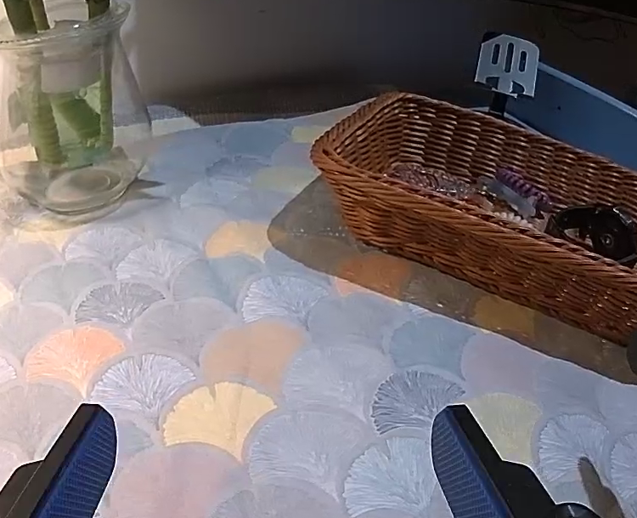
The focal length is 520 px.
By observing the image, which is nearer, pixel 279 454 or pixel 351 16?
pixel 279 454

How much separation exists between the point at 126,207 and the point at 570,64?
2.378 ft

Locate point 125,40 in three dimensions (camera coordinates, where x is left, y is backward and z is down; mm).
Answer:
(185, -456, -215)

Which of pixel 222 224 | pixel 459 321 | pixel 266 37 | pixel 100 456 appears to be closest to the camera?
pixel 100 456

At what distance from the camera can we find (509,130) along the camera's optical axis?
1.425ft

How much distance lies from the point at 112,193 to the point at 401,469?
0.311 meters

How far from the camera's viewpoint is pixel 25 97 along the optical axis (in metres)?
0.326

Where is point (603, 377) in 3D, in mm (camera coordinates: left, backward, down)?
(-182, -292, 73)

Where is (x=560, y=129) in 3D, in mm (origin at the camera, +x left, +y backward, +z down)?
(-301, -585, -159)

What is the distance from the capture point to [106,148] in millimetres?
399

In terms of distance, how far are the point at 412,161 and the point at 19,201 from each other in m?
0.347

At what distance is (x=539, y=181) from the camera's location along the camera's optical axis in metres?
0.430

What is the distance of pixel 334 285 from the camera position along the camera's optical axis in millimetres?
342

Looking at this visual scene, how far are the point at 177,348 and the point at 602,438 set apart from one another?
0.251 m

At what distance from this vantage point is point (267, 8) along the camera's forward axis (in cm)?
50.4

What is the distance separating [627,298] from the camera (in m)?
0.276

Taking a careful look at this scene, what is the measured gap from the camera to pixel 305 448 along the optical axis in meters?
0.244

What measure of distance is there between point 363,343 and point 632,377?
0.600 feet

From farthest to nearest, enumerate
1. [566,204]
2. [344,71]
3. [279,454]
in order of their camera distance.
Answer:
1. [344,71]
2. [566,204]
3. [279,454]

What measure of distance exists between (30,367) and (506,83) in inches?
20.88

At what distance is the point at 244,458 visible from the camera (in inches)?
9.31

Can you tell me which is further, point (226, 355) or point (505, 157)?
point (505, 157)

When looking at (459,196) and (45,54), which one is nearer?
(45,54)
